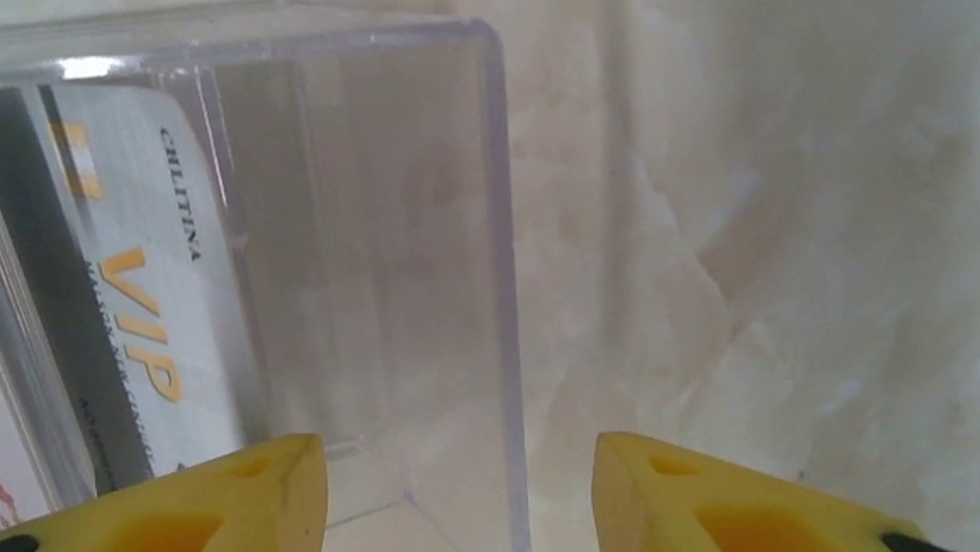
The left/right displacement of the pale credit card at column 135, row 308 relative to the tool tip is 5 centimetres to the left.
